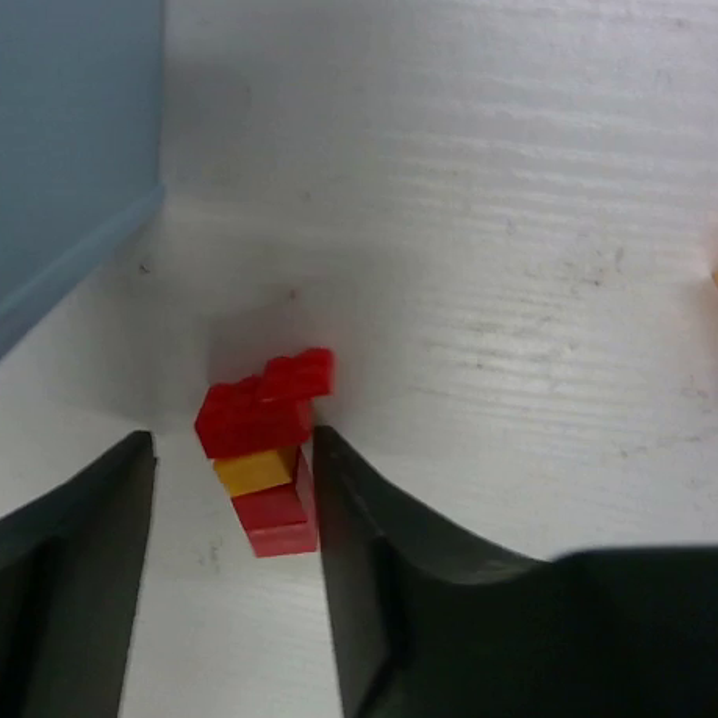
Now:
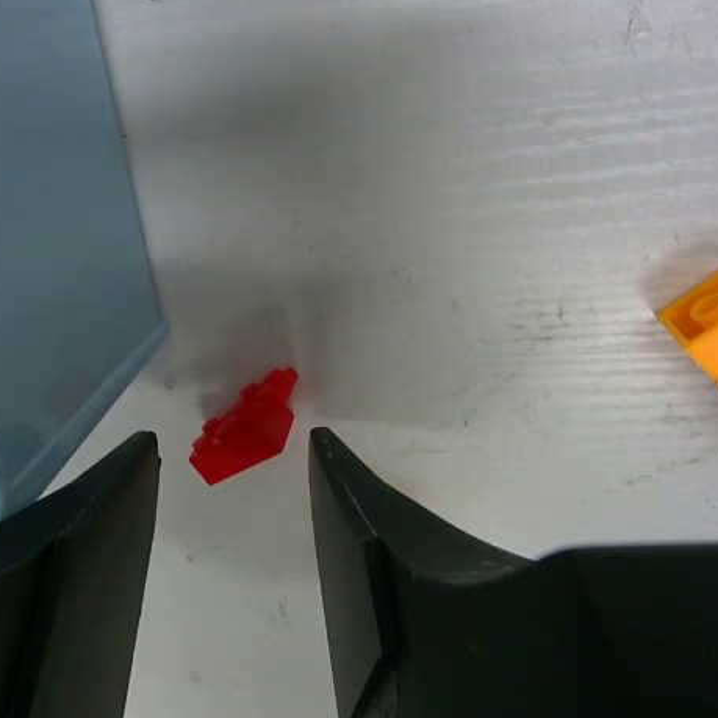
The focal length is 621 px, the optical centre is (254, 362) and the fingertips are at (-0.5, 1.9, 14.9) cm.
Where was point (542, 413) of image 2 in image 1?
[564, 366]
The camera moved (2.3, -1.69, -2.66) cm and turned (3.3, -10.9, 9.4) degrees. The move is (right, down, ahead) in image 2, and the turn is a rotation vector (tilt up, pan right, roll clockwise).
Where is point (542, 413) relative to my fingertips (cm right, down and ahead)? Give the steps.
Same point in image 1: (564, 366)
Lens distortion: small
Without the rotation = (564, 366) rotated by (-3.3, 10.9, -9.4) degrees = (728, 337)
Parallax in x = 728 - 542 = 186 px
Pixels from centre = 728 - 254 = 474 px
Depth = (focal length * move right - pixels from centre * move ahead) / parallax = (621 * 2.3 - 474 * (-2.66)) / 186 = (1428.3 - (-1260.84)) / 186 = 2689.14 / 186 = 14.5 cm
Right of the camera = (x - centre x) * depth / focal length = (542 - 254) * 14.5 / 621 = 6.7 cm
Down from the camera = (y - centre y) * depth / focal length = (413 - 362) * 14.5 / 621 = 1.2 cm
Offset = (right, down, depth) - fingertips = (6.7, 1.2, 14.5) - (-0.5, 1.9, 14.9) = (7.2, -0.7, -0.4) cm
Between the fingers? no
